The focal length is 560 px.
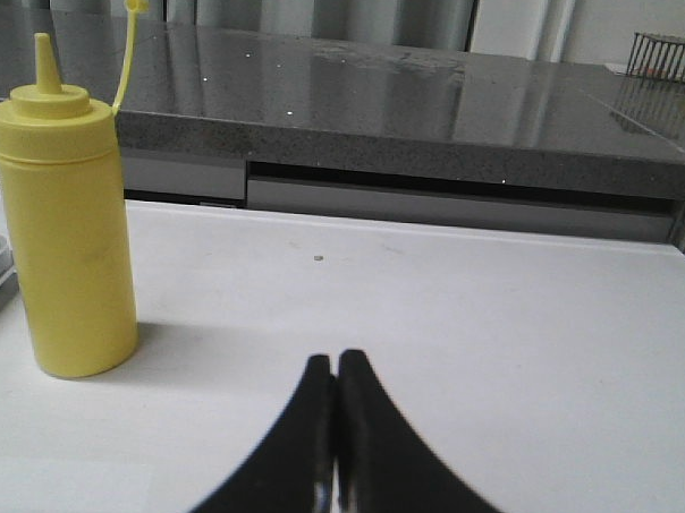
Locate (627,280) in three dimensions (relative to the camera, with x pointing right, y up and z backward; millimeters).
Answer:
(267, -22, -531)

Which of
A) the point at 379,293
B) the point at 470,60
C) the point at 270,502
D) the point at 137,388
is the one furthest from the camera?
the point at 470,60

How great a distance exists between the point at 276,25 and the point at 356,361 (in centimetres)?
109.9

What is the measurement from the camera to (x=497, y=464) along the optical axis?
12.73 inches

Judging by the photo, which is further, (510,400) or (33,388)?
(510,400)

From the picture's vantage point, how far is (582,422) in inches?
14.18

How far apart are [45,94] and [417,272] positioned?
1.075ft

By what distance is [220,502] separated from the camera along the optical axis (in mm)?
66

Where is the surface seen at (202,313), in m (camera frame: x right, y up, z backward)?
(-0.106, -0.043, -0.423)

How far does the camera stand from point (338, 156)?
55.2 centimetres

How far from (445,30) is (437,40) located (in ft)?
0.08

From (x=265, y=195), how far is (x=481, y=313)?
260 mm

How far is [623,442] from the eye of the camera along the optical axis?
34.9 centimetres

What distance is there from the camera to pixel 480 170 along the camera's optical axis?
55.8cm

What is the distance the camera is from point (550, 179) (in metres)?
0.56

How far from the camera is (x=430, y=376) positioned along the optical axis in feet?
1.26

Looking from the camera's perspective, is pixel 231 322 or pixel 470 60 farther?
pixel 470 60
